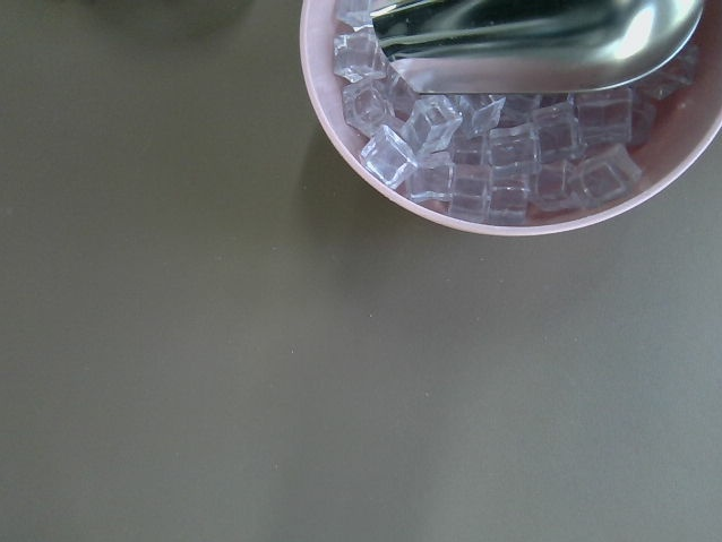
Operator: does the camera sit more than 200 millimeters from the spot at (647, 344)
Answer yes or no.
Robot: Yes
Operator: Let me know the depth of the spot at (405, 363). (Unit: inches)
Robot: Roughly 12.8 inches
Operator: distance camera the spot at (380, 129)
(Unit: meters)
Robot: Roughly 0.281 meters
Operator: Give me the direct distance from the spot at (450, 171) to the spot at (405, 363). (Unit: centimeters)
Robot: Roughly 12.0 centimeters
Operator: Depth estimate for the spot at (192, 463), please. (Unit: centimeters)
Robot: Roughly 33.2 centimeters
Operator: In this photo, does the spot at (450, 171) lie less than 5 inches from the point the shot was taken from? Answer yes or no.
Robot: No
